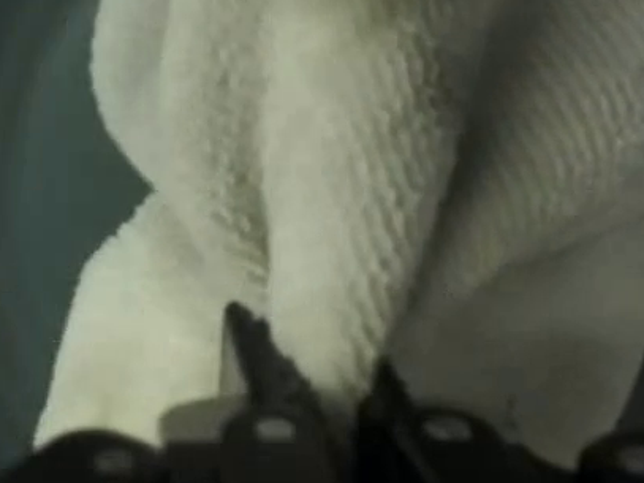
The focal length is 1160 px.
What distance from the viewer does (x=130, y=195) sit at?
269mm

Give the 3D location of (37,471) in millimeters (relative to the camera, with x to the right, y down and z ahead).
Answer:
(-29, 23, 115)

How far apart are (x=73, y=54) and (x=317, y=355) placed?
0.128m

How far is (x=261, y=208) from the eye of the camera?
0.160 m

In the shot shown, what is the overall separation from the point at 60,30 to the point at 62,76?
11 millimetres

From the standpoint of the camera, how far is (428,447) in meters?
0.129

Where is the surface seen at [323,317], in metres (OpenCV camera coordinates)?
(0.000, 0.009, 0.147)

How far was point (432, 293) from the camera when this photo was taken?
160mm

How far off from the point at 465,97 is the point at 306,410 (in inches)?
1.92

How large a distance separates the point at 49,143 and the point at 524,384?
129 millimetres

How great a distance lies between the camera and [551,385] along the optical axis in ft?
0.604

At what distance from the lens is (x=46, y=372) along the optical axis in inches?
11.11

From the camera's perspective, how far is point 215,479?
4.92 inches

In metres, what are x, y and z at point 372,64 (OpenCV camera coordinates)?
(0.006, -0.022, 0.151)

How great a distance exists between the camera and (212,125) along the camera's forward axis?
16.1 centimetres

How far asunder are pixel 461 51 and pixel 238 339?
48mm

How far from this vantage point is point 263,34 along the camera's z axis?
0.159 meters
